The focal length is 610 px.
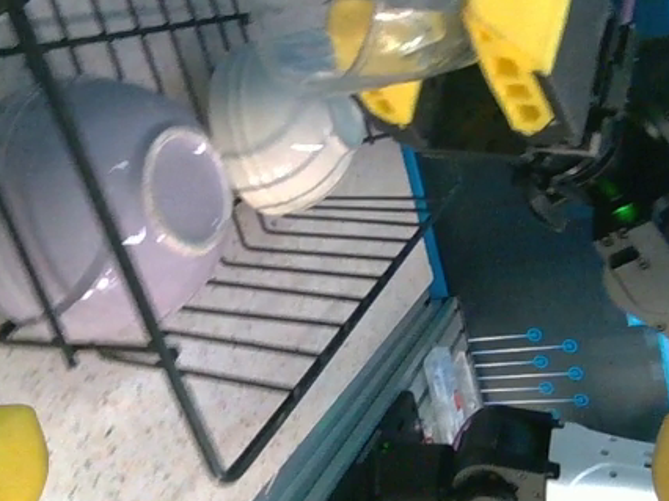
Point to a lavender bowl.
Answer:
[87, 212]

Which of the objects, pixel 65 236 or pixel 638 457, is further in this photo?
pixel 638 457

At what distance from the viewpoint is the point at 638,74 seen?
0.962 feet

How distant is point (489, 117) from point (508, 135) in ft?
0.05

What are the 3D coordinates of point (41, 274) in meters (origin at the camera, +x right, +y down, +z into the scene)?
(-0.104, 0.008, 0.217)

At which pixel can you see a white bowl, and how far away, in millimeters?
[283,134], 351 millimeters

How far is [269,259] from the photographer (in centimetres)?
43.8

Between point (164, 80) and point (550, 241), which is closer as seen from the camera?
point (164, 80)

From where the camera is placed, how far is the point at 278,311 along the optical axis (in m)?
0.44

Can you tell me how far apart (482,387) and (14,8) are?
76.1 centimetres

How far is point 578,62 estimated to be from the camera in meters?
0.21

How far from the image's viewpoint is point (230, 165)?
36.2 cm

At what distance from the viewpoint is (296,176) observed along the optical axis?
0.36 m

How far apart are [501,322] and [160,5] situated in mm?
578

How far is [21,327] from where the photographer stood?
0.874ft

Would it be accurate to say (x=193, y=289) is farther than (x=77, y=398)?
No

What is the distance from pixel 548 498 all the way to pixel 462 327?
374mm

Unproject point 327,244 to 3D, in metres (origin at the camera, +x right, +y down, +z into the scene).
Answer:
(-0.006, -0.006, 0.517)

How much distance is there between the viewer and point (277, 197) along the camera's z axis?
0.38m
